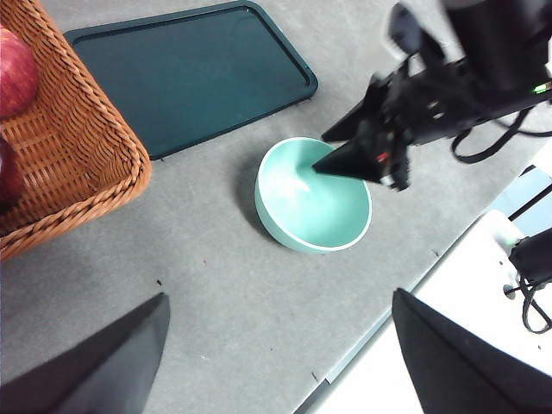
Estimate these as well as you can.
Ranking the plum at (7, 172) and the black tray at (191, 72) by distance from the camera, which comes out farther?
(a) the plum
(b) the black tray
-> (b)
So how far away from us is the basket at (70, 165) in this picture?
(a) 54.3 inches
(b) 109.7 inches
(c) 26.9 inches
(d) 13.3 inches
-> (d)
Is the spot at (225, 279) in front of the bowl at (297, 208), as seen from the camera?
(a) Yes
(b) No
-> (a)
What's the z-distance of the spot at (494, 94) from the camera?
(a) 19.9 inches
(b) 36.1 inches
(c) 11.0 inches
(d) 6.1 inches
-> (c)
